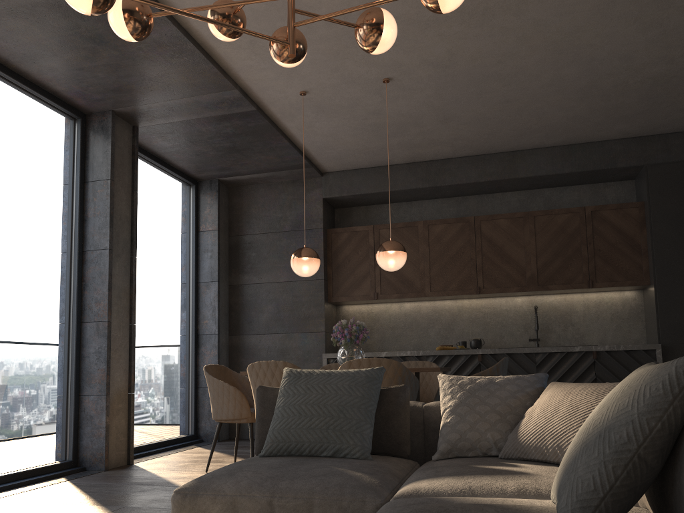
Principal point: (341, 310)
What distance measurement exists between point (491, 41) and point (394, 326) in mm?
3511

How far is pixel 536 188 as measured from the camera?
6.64 m

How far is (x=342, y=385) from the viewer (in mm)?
2748

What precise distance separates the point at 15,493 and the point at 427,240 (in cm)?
458

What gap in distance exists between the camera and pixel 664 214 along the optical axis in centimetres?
581

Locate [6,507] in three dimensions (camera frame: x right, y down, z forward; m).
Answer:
(-1.97, 1.16, 3.46)

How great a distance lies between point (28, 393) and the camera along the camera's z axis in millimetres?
4378

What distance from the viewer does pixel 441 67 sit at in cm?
451

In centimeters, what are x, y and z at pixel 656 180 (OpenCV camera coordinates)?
(313, -130, 586)

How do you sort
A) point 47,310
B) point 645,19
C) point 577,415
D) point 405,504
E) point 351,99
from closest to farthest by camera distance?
point 405,504, point 577,415, point 645,19, point 47,310, point 351,99

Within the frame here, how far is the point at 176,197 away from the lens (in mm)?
6504

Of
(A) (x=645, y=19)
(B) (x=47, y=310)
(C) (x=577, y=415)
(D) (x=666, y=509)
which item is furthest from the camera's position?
(B) (x=47, y=310)

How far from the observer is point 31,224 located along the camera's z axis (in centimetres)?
448

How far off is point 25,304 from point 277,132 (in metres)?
2.66

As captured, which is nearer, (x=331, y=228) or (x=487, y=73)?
(x=487, y=73)

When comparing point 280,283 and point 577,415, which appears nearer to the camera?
point 577,415

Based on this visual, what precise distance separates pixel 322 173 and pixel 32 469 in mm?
4263

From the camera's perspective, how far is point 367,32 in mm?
2552

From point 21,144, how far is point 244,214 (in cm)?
293

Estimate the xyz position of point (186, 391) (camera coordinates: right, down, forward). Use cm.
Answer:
(-172, 89, 653)

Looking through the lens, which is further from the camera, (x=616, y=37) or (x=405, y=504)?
(x=616, y=37)

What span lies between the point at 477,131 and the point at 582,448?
16.1 feet

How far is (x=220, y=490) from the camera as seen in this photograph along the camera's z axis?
2196mm
